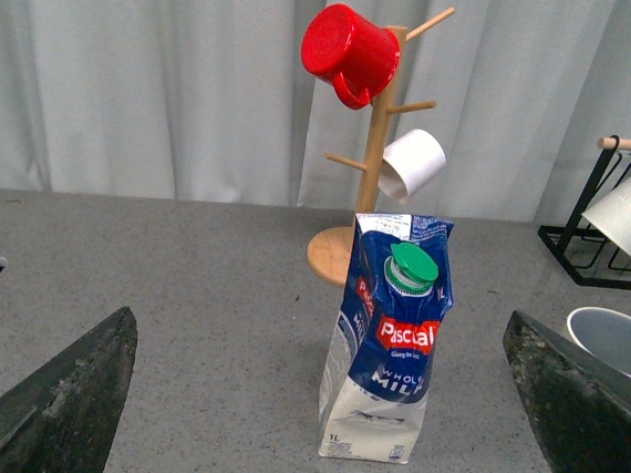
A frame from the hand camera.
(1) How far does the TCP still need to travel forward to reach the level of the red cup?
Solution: 13.6 inches.
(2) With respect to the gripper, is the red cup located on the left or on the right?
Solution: Right.
